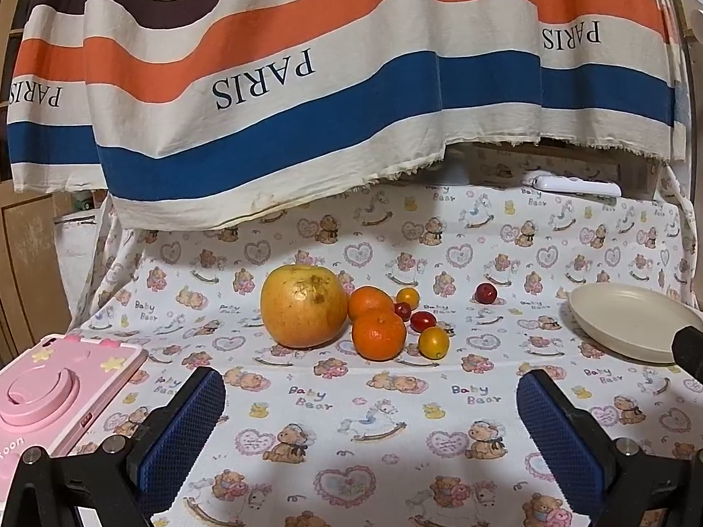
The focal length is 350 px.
1. Suppose the cream plate @ (635, 321) gets nudged to the left in the picture; would it end up more centred?
yes
2. Which way should the camera turn, right or left, for the cream plate @ (635, 321) to still be visible after whatever is at the centre of the current view has left the frame?
right
